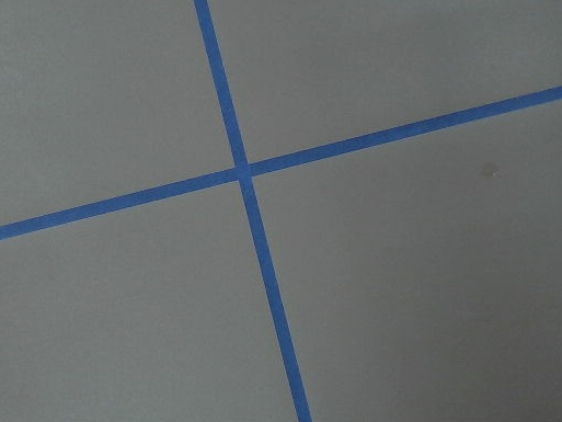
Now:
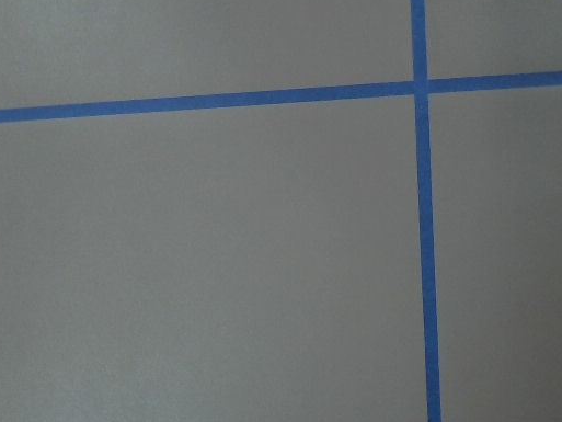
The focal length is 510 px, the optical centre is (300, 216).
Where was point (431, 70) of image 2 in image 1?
[249, 155]
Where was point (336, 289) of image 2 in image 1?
[205, 377]
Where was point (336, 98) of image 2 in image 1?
[169, 194]
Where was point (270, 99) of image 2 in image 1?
[106, 207]
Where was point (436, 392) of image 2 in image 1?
out of view
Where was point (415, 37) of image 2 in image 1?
[231, 126]
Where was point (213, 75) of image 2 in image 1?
[47, 194]
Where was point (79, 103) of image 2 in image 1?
out of view
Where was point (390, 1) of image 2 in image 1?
[201, 97]
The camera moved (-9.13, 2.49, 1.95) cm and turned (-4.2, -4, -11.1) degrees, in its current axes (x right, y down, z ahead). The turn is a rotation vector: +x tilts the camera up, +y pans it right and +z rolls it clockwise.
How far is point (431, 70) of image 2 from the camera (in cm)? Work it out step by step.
In image 1: (249, 155)
Lens distortion: small
Corrected for the turn = (249, 155) rotated by (4.2, 4, 11.1) degrees = (301, 112)
Parallax in x = 301 - 431 = -130 px
Pixels from centre = 301 - 300 = 1 px
Depth = (focal length · move right - pixels from centre · move ahead) / parallax = (510 · (-9.13) - 1 · 1.95) / (-130) = (-4656.3 - 1.95) / (-130) = -4658.25 / (-130) = 35.8 cm
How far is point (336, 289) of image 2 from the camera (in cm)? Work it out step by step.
In image 1: (205, 377)
Lens distortion: small
Corrected for the turn = (205, 377) rotated by (4.2, 4, 11.1) degrees = (218, 318)
Parallax in x = 218 - 336 = -118 px
Pixels from centre = 218 - 300 = -82 px
Depth = (focal length · move right - pixels from centre · move ahead) / parallax = (510 · (-9.13) - (-82) · 1.95) / (-118) = (-4656.3 - (-159.9)) / (-118) = -4496.4 / (-118) = 38.1 cm
